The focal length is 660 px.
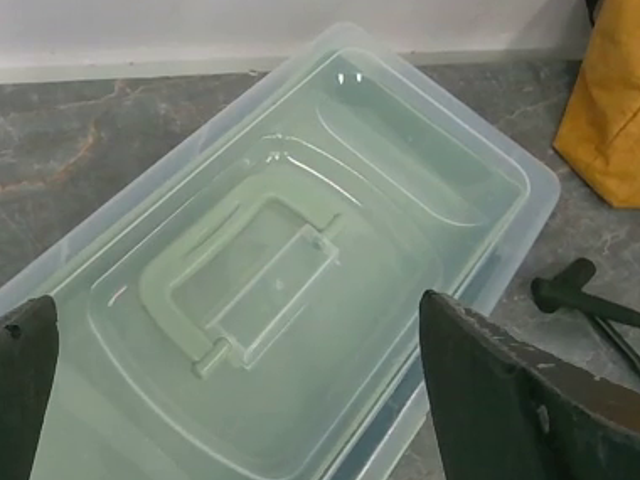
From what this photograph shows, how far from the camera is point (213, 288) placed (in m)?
0.329

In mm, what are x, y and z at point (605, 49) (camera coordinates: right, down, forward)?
(309, -208, 751)

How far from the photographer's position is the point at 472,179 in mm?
451

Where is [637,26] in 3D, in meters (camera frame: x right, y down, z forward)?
(0.328, -0.223, 0.718)

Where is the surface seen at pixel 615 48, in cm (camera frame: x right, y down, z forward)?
(31.4, -20.6, 73.7)

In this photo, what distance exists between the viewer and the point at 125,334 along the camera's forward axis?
1.008ft

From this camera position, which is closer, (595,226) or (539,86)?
(595,226)

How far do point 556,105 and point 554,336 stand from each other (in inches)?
12.19

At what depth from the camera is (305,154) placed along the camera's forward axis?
15.26 inches

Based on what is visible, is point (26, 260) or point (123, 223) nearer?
point (123, 223)

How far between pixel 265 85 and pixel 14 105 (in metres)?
0.306

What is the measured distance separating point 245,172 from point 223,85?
1.099 feet

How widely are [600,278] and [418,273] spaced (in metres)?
0.394

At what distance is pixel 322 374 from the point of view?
329mm

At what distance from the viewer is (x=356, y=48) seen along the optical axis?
0.454 m

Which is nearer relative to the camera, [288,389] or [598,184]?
[288,389]

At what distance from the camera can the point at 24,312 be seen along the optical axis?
128 millimetres

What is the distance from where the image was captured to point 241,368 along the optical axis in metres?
0.319

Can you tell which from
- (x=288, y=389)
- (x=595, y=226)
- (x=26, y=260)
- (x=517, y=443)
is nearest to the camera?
(x=517, y=443)

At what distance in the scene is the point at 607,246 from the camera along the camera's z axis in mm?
728

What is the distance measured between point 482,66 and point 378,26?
14.9 cm

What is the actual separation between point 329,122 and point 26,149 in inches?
12.17

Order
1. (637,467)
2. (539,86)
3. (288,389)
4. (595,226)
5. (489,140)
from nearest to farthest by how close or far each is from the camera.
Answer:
(637,467), (288,389), (489,140), (595,226), (539,86)
